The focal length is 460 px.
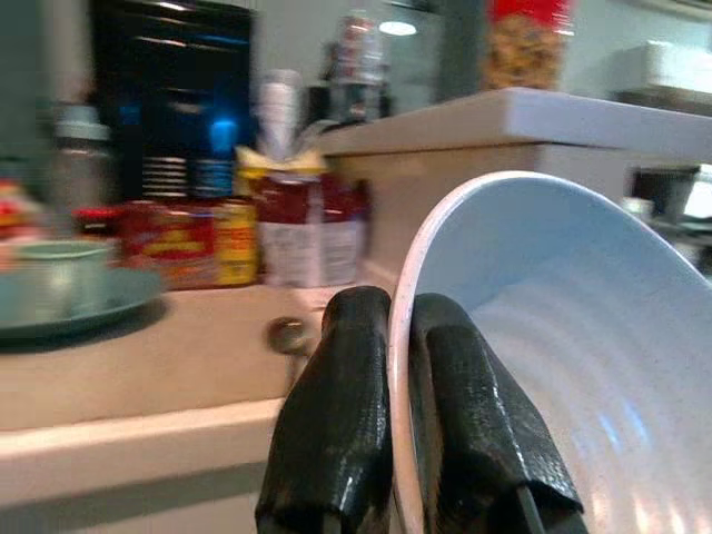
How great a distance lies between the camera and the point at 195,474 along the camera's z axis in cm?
30.1

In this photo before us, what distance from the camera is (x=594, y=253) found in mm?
156

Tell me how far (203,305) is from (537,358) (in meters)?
0.46

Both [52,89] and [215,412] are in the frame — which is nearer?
[215,412]

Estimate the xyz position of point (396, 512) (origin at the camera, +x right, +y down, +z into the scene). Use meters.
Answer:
(0.005, 0.035, 0.063)

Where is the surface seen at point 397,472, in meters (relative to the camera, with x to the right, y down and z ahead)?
(0.006, 0.030, 0.066)

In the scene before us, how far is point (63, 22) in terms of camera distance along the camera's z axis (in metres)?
0.81

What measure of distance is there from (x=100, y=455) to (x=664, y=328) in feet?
1.00

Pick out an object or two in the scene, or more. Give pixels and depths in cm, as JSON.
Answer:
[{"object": "bench", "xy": [134, 357], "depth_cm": 39.6}]

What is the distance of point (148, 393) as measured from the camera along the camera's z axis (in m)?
0.34

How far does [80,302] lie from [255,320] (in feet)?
0.55

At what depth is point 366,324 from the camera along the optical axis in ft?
0.25

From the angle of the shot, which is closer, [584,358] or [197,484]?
[584,358]

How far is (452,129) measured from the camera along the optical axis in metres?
0.41

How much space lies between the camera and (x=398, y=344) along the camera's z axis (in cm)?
7.8

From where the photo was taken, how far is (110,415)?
0.998 ft

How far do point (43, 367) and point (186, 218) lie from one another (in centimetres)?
27.5

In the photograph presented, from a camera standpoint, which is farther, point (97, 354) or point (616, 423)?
point (97, 354)
